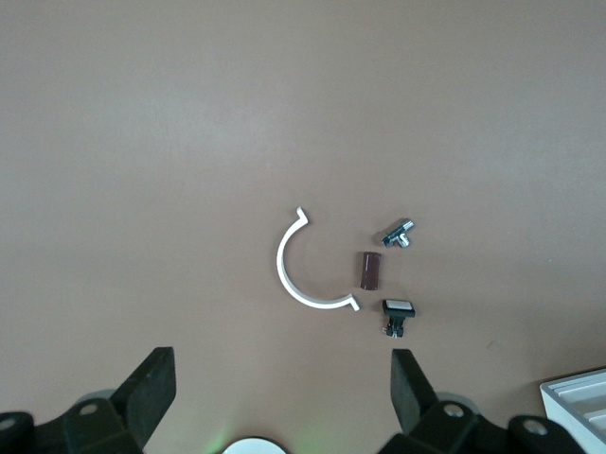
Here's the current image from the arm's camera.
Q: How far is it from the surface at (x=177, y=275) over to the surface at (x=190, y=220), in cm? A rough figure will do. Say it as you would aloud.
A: Ten centimetres
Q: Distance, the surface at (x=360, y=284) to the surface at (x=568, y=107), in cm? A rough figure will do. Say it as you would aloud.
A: Forty-four centimetres
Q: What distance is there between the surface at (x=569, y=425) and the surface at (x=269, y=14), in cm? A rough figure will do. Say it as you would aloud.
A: Eighty centimetres
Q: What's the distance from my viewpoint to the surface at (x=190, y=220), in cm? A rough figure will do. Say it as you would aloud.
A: Sixty-four centimetres
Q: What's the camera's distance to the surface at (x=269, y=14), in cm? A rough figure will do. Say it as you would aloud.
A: Fifty-nine centimetres
